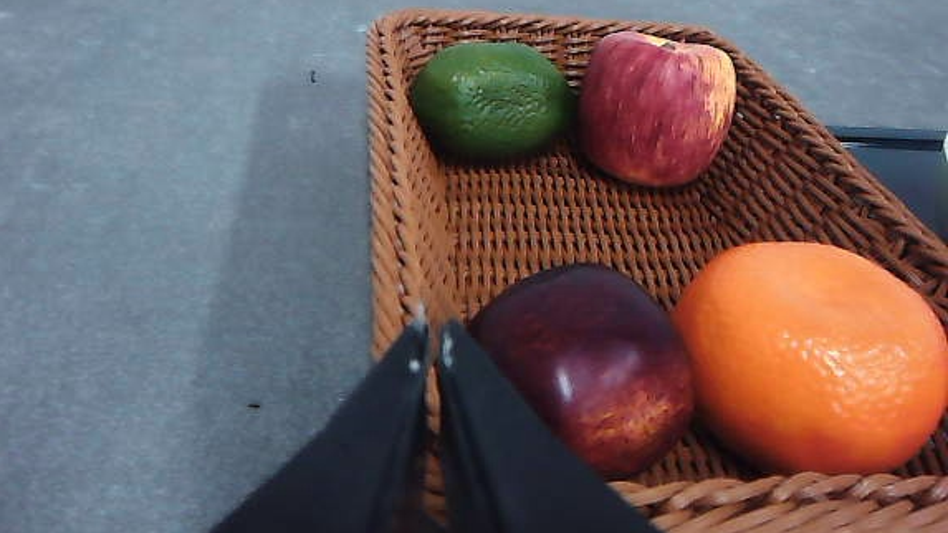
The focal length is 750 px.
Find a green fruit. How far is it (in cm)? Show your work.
Location: (493, 100)
Edges: (493, 43), (493, 161)
Size in pixels = 161 - 43 = 118 px
True size ≈ 5.7 cm
Depth = focal length * true size / size in pixels = 750 * 5.7 / 118 = 36.2 cm
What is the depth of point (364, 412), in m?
0.095
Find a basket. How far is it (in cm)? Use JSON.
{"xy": [404, 199], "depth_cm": 25.0}
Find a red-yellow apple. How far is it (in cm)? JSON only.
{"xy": [654, 108], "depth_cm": 33.3}
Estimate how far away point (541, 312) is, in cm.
20.4
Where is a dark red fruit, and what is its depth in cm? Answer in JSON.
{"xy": [593, 366], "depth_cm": 19.3}
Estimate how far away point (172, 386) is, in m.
0.253
